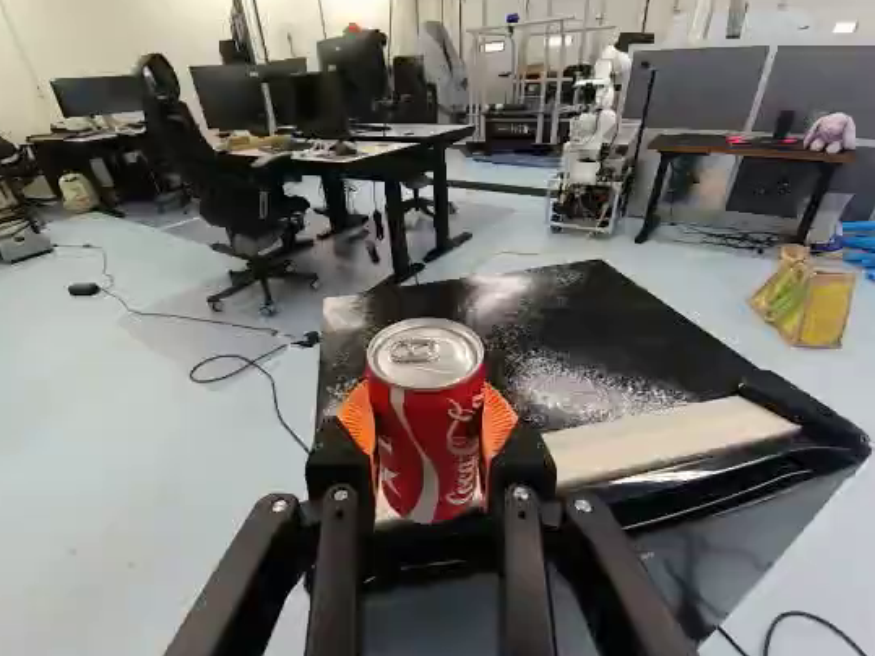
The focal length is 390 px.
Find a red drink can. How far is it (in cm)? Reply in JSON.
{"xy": [427, 424], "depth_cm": 17.7}
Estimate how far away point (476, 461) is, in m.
0.20
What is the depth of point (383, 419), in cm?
18.0
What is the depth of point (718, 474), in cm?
31.7
